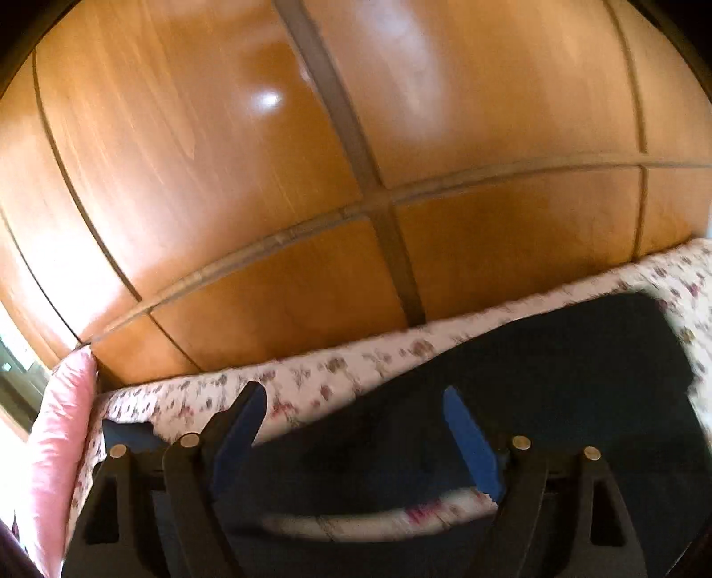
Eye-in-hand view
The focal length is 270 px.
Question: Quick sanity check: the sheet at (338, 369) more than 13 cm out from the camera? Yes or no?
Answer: yes

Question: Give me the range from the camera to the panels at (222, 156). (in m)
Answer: 0.212 m

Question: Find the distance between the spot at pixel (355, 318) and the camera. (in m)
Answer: 0.336 m

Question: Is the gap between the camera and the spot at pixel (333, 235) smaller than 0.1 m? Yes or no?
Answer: no

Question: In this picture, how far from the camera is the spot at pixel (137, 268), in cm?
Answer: 30.0 cm

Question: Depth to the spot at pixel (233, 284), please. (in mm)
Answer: 313 mm

